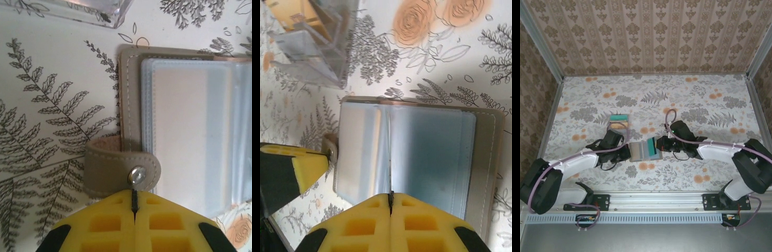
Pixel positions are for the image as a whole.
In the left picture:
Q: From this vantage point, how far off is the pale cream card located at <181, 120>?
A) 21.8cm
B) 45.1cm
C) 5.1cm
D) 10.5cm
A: D) 10.5cm
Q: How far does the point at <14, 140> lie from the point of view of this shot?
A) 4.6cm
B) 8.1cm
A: B) 8.1cm
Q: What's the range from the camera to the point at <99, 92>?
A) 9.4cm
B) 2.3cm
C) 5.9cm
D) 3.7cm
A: A) 9.4cm
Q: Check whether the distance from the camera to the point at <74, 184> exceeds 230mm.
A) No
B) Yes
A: A) No
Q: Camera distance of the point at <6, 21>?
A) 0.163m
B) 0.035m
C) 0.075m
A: C) 0.075m
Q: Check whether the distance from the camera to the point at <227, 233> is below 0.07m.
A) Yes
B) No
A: B) No
